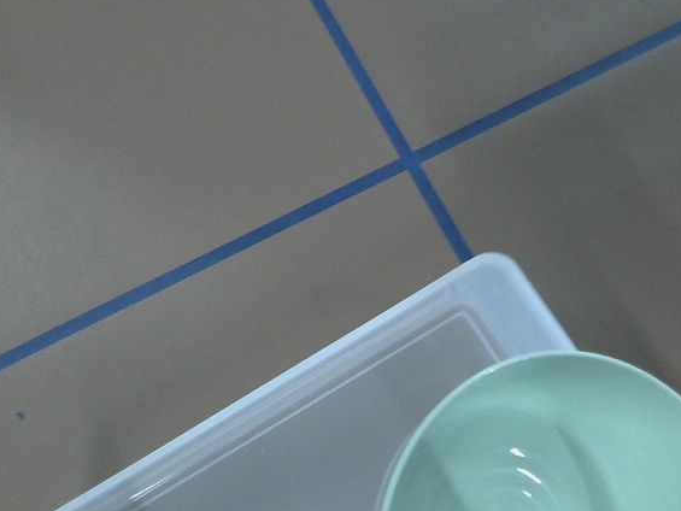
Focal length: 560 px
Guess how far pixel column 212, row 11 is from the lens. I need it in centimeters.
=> 42.9
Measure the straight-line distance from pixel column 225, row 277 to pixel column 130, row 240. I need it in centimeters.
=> 7.5
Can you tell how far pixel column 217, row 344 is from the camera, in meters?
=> 0.375
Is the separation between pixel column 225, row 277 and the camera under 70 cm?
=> yes
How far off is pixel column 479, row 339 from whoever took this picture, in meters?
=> 0.360
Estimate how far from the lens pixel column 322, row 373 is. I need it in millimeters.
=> 359
